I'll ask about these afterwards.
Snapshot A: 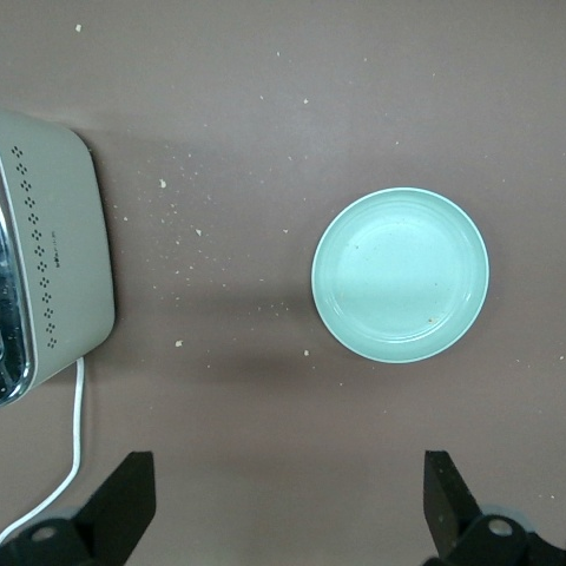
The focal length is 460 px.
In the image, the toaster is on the left.
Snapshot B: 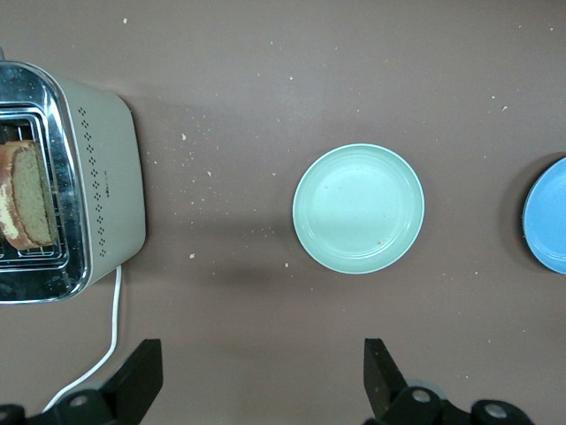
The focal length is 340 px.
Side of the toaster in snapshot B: left.
